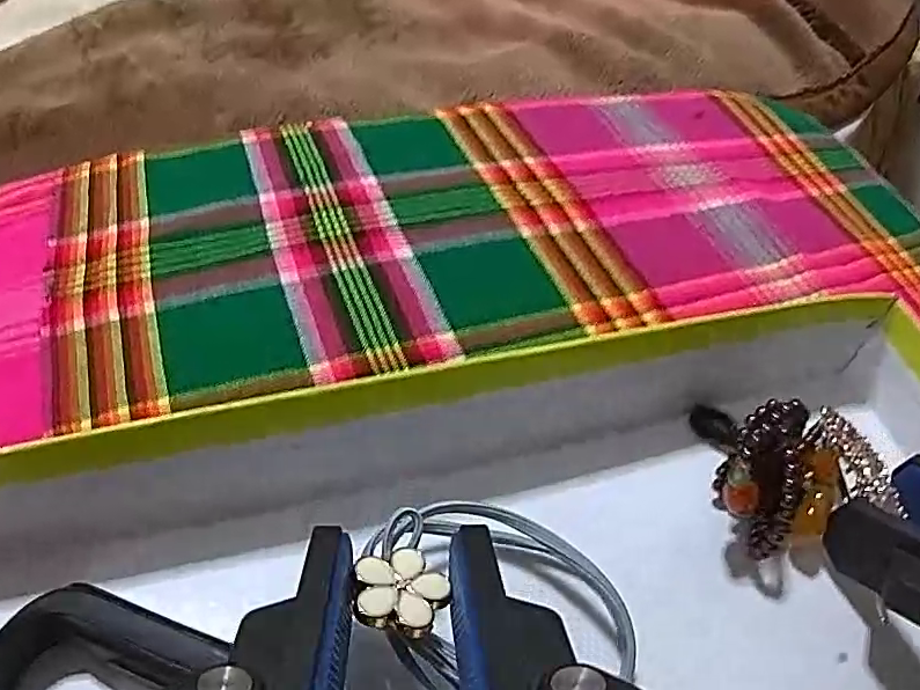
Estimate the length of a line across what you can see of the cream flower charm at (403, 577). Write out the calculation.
Physical size ≈ 1.6 cm
Opposite edges: (389, 628), (412, 546)
Size in pixels = √((412 - 389)² + (628 - 546)²) = 85 px
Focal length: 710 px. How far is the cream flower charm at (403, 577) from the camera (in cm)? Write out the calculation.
Depth = focal length × physical size / size in pixels = 710 × 1.6 / 85 = 13.4 cm
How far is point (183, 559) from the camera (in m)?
0.14
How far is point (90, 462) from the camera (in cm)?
12.6
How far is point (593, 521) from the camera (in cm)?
15.4
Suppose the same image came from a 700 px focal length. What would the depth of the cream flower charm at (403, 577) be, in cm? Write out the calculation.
Depth = focal length × physical size / size in pixels = 700 × 1.6 / 85 = 13.2 cm
